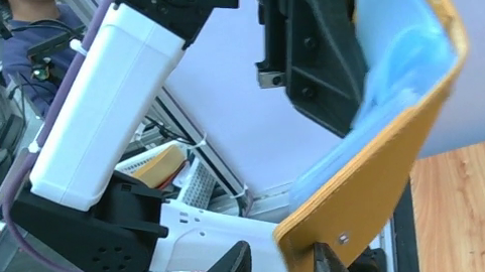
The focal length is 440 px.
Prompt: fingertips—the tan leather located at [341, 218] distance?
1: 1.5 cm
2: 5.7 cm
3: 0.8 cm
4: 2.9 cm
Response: 4

